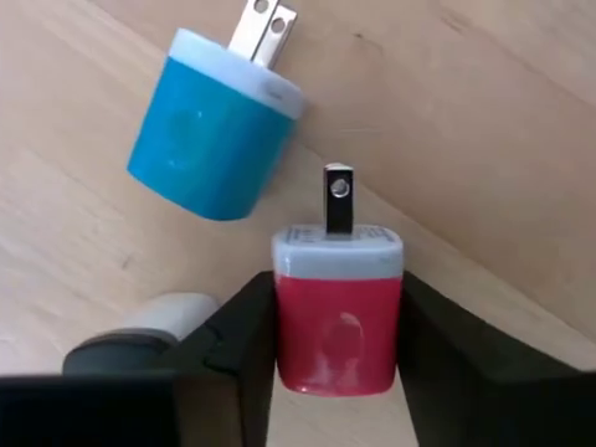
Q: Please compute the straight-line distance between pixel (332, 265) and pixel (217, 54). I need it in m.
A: 0.048 meters
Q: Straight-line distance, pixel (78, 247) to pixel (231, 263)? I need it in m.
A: 0.048 meters
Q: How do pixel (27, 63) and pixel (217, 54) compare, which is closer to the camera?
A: pixel (217, 54)
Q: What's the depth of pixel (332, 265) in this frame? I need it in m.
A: 0.084 meters
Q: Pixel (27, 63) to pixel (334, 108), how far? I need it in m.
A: 0.090 meters
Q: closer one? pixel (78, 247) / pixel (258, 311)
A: pixel (258, 311)
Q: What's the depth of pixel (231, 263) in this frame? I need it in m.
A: 0.116 meters
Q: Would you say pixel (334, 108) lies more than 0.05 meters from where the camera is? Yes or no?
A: yes
